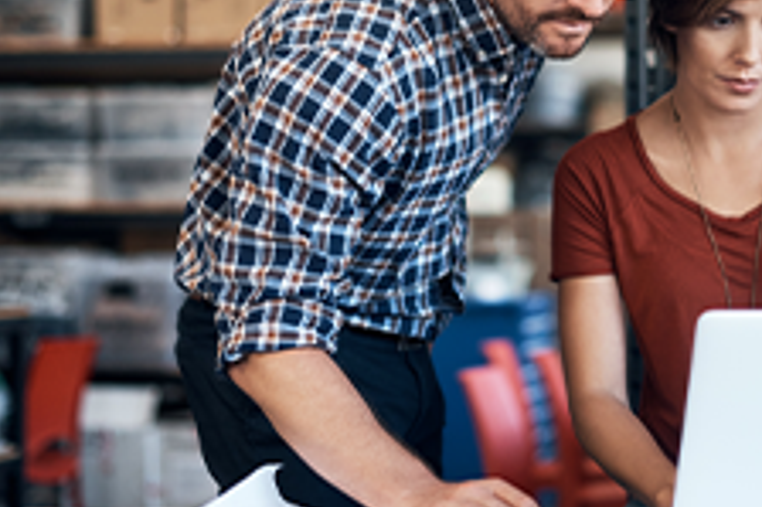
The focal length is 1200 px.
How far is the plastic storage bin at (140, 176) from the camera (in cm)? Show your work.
Edge pixels: (94, 172), (193, 172)
Actual span ≈ 31.1 cm
Apparent span = 193 − 94 = 99 px
Distance from the camera = focal length × actual span ÷ apparent span = 1200 × 31.1 ÷ 99 = 377.0 cm
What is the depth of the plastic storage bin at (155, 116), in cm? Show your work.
Edge pixels: (95, 112), (211, 112)
Actual span ≈ 36.6 cm
Apparent span = 211 − 95 = 116 px
Distance from the camera = focal length × actual span ÷ apparent span = 1200 × 36.6 ÷ 116 = 378.6 cm
